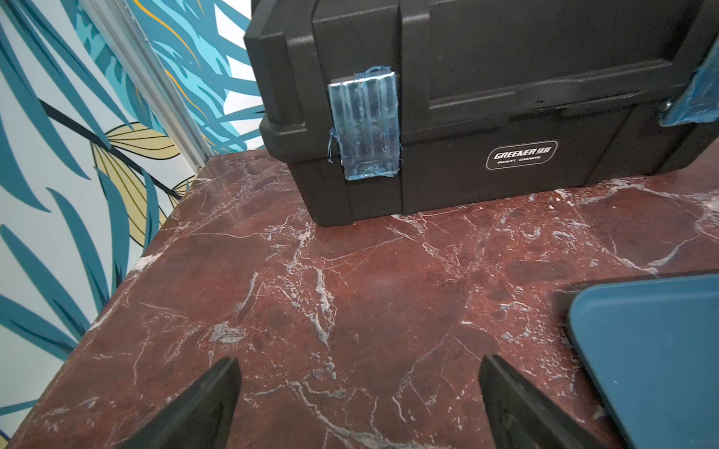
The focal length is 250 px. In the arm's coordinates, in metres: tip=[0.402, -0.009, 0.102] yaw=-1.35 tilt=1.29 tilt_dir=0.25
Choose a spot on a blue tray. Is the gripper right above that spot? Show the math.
Blue tray: at (645, 326)
Where the gripper would land: (374, 420)
Gap right in the picture ≈ 0.182 m
Gap up in the picture ≈ 0.041 m
Picture right, in the arm's axes = (cos(yaw), sin(yaw)) = (cos(-1.35), sin(-1.35)) = (0.219, -0.976)
Picture up, in the arm's axes = (-sin(yaw), cos(yaw)) = (0.976, 0.219)
Move = gap right · picture right + gap up · picture up = 0.182 · (0.219, -0.976) + 0.041 · (0.976, 0.219) = (0.080, -0.169) m
Goal = tip + move = (0.402, -0.009) + (0.080, -0.169) = (0.482, -0.178) m
Distance to move = √(0.080² + (-0.169)²) = 0.187 m
Lined up (within 0.02 m)? 0.187 ≥ 0.02, so no
